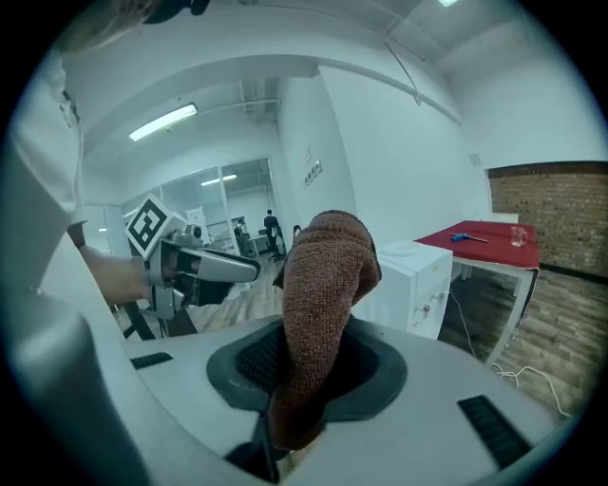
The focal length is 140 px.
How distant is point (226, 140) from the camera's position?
2.079 metres

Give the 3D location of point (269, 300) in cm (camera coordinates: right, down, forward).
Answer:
(-55.7, 82.4, 199.0)

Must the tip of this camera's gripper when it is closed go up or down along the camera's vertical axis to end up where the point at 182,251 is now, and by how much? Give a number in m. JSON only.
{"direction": "up", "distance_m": 0.045}

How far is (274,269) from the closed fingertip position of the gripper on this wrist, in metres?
3.481

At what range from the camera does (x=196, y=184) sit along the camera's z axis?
2.141 meters

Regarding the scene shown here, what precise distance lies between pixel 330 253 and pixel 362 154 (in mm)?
907

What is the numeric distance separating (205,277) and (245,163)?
9.306 ft

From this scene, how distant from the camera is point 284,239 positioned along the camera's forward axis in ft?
8.416

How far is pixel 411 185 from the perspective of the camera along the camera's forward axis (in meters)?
0.859

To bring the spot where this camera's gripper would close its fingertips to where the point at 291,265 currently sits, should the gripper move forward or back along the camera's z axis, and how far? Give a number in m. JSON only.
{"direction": "back", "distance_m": 0.021}

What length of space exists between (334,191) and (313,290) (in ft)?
3.251

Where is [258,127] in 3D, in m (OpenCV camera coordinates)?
(-0.916, -2.218, 2.195)

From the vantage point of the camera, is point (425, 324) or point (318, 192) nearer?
point (425, 324)

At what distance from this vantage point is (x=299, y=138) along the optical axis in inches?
53.16

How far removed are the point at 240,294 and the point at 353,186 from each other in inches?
96.60

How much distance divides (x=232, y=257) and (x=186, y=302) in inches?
3.94

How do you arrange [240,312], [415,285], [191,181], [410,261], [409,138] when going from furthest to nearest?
[191,181], [240,312], [409,138], [410,261], [415,285]

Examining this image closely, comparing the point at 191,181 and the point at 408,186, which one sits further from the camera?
the point at 191,181

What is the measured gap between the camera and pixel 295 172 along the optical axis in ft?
5.968

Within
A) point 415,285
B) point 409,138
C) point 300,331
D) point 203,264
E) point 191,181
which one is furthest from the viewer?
point 191,181

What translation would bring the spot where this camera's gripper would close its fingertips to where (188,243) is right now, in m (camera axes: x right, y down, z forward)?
(-0.159, -0.054, 0.061)

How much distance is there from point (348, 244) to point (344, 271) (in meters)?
0.019

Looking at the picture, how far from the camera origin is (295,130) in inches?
55.21

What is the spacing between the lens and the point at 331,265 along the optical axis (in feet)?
0.259

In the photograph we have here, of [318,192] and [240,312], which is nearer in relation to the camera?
[318,192]

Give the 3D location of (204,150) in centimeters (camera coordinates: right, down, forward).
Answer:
(-186.8, -171.7, 200.2)

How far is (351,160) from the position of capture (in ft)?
2.378
